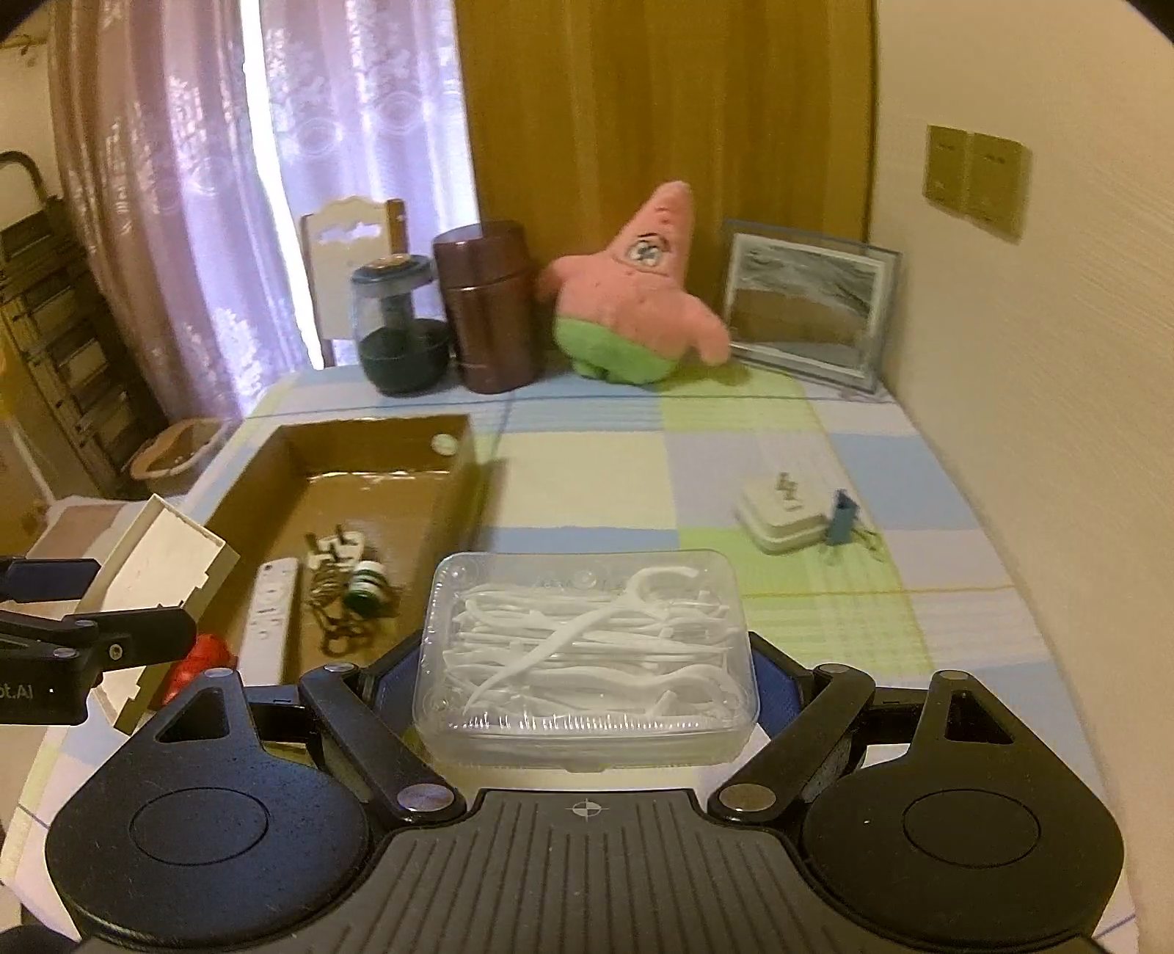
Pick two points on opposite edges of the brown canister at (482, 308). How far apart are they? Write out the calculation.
Physical size ≈ 9.9 cm
Endpoints: (447, 317), (532, 297)
Size in the image = √((532 - 447)² + (317 - 297)²) = 87 px
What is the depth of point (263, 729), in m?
0.077
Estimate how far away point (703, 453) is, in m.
0.514
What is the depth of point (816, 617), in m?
0.358
